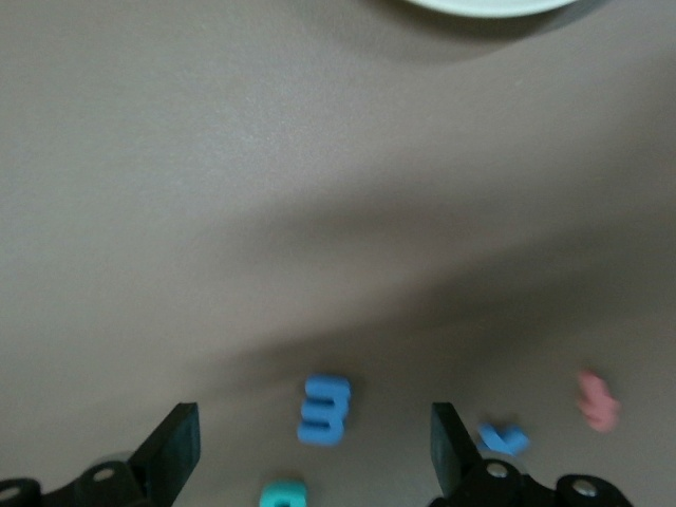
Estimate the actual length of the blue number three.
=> About 3.8 centimeters.
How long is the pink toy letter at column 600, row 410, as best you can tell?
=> About 3.3 centimeters.
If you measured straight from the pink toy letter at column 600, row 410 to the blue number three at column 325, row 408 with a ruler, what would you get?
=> About 15.2 centimeters.
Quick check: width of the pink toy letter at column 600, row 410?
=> About 1.8 centimeters.
